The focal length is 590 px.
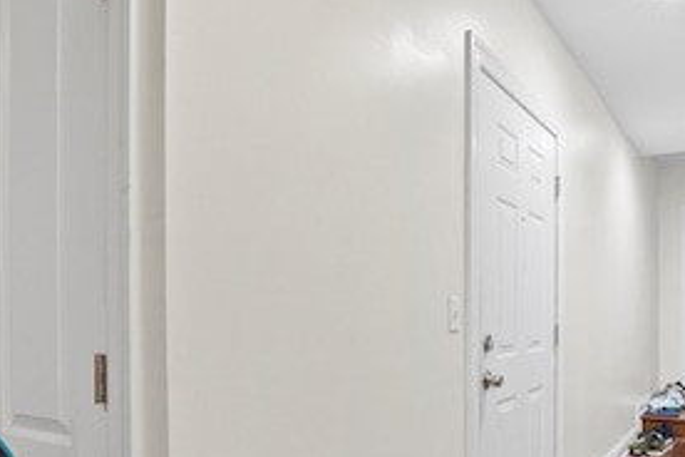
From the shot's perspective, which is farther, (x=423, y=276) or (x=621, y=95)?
(x=621, y=95)

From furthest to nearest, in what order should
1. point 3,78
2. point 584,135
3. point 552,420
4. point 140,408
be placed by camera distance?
point 584,135 > point 552,420 > point 3,78 > point 140,408

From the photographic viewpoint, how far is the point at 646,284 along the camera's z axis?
16.5 feet

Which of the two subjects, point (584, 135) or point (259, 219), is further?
point (584, 135)

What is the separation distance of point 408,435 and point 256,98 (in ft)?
3.28

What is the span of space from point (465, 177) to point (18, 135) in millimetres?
1248

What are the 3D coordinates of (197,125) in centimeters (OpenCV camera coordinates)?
(-24, -18, 118)

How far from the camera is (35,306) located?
1.39 meters

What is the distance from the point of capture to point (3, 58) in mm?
1549

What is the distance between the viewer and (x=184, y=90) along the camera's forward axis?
1.17 metres

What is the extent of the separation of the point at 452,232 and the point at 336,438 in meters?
0.84

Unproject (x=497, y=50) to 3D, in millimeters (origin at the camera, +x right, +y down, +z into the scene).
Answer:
(655, -711, 2412)

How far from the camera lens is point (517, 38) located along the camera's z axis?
260 centimetres

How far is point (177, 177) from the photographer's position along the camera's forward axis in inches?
44.8

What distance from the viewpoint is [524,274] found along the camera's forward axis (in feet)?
8.25

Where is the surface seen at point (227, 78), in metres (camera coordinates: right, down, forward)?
(-0.20, -0.28, 1.25)

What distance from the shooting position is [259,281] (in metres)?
1.26

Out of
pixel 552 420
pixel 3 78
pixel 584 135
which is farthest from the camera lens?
pixel 584 135

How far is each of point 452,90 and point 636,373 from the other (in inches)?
146

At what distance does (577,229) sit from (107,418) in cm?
278

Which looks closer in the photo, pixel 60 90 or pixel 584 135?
pixel 60 90

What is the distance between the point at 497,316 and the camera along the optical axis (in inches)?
87.6

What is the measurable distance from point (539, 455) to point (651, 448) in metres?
2.16
